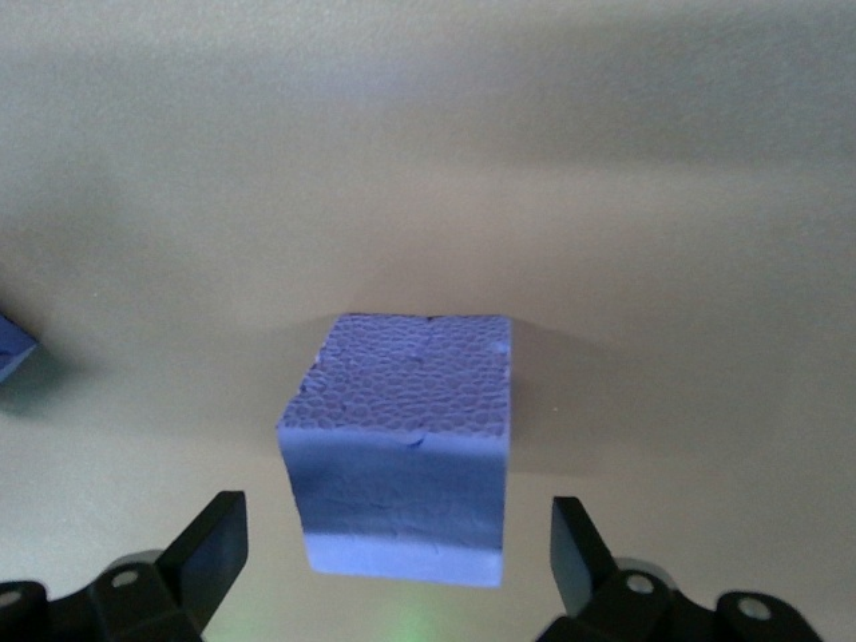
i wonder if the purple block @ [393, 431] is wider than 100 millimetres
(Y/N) N
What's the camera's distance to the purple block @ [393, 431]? 128 millimetres
